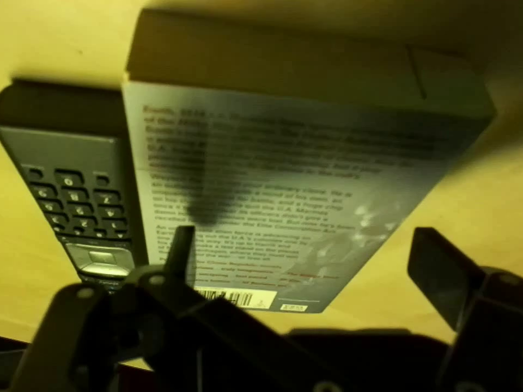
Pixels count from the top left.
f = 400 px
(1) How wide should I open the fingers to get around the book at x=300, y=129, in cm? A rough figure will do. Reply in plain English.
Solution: The width of the book at x=300, y=129 is 10 centimeters.
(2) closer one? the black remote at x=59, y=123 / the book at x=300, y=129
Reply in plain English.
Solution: Measured from the camera, the closer of the black remote at x=59, y=123 and the book at x=300, y=129 is the book.
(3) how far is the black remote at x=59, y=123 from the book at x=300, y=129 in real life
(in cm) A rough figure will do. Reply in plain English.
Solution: The distance from the book at x=300, y=129 to the black remote at x=59, y=123 is 8 centimeters.
